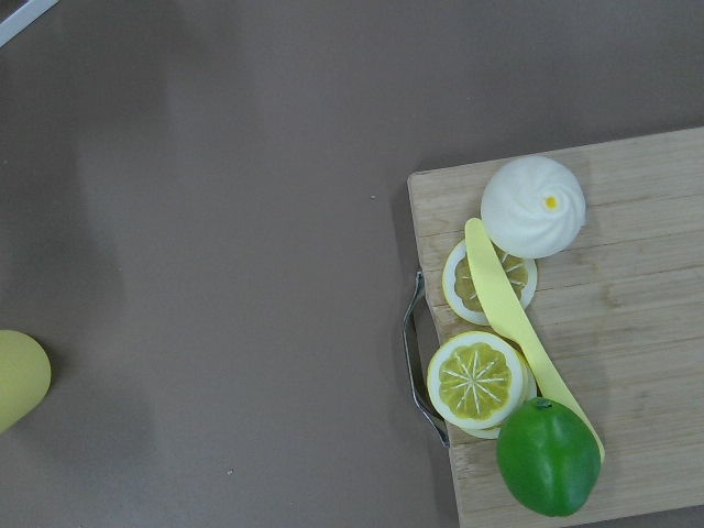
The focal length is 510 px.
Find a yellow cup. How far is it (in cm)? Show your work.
Position in the image: (25, 369)
Edge pixels: (25, 334), (25, 415)
Size in the image = 415 - 334 = 81 px
Physical size ≈ 5.0 cm
Distance from the camera = focal length * physical size / size in the image = 510 * 5.0 / 81 = 31.5 cm
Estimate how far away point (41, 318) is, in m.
0.339
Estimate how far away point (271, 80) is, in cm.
33.6
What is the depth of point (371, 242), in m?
0.337
